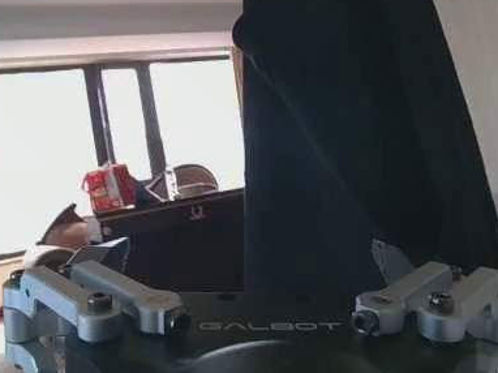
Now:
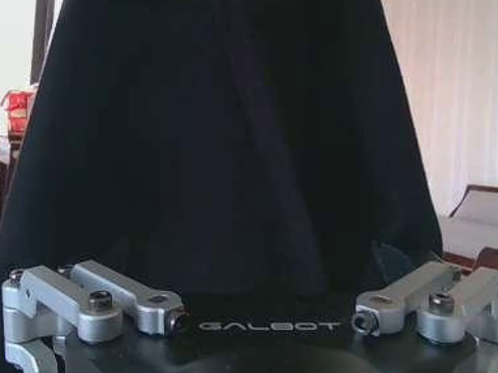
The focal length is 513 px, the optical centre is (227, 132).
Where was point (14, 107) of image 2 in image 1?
[95, 187]
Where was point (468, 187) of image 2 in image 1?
out of view
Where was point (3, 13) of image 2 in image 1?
[60, 105]
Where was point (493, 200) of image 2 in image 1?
out of view
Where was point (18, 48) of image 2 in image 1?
[81, 133]
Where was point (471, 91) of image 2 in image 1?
out of view
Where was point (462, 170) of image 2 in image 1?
out of view
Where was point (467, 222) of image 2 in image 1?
out of view
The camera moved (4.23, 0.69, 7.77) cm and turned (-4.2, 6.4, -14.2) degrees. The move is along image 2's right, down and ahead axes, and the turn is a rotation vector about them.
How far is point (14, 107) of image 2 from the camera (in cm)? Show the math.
In image 1: (95, 187)
Lens distortion: small
With the camera's turn undone = (95, 187) rotated by (4.2, -6.4, 14.2) degrees = (28, 108)
Parallax in x = 28 - 14 = 14 px
Pixels from centre = 28 - 227 = -199 px
Depth = (focal length × move right - pixels from centre × move ahead) / parallax = (513 × 4.23 - (-199) × 7.77) / 14 = (2169.99 - (-1546.23)) / 14 = 3716.22 / 14 = 265.4 cm
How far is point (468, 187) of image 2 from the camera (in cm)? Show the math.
In image 1: out of view, so can't triangulate
Depth by eye ≈ 365.0 cm
